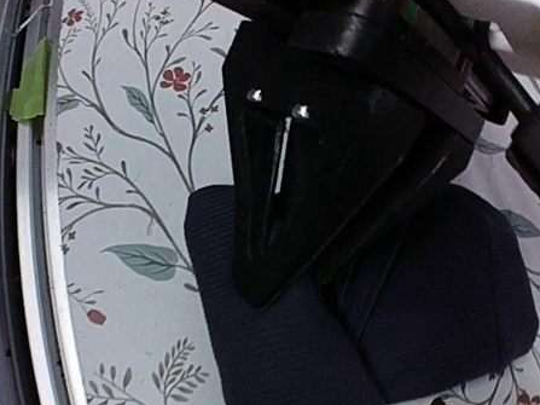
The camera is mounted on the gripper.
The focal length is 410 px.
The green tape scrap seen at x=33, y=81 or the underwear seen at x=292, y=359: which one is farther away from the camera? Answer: the green tape scrap
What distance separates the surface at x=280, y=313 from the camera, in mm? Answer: 121 mm
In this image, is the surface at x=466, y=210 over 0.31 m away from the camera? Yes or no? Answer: no
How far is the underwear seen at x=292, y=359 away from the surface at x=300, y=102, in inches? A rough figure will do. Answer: 3 in
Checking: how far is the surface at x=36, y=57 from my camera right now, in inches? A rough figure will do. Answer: 9 in
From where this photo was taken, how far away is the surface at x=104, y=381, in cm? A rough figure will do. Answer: 15 cm
